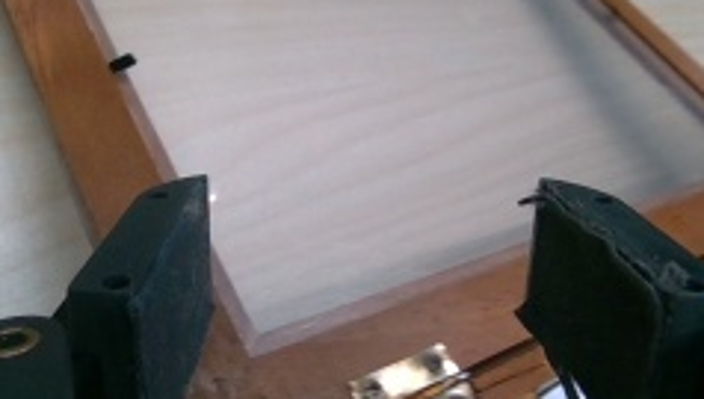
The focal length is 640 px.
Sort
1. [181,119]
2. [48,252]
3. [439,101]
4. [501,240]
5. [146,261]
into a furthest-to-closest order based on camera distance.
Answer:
[439,101] → [501,240] → [181,119] → [48,252] → [146,261]

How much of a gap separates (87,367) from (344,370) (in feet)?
0.198

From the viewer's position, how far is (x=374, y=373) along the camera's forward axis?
0.401 feet

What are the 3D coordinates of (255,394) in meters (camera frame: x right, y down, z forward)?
(-0.017, 0.034, 0.112)

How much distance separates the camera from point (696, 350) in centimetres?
7.3

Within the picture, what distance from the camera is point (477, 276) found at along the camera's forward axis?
0.490 feet

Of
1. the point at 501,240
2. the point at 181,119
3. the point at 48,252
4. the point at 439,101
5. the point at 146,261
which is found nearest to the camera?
the point at 146,261

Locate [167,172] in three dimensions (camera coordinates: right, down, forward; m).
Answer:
(-0.040, -0.006, 0.138)

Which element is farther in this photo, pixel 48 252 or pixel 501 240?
pixel 501 240

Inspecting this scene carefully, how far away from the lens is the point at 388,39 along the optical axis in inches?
9.91

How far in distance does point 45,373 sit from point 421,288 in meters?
0.093

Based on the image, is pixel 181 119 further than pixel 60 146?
Yes

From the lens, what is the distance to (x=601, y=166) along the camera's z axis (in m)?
0.273

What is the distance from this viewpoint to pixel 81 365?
0.069 m

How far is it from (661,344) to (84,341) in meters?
0.064

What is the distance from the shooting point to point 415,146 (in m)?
0.229

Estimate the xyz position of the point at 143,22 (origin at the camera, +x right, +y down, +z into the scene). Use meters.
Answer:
(-0.066, -0.056, 0.200)

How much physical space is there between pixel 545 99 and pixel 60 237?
8.15 inches

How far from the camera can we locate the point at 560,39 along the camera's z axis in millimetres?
312

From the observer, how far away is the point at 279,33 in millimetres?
225

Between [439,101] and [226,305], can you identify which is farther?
[439,101]

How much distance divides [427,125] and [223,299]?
5.33 inches

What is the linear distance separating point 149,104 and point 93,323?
128 millimetres
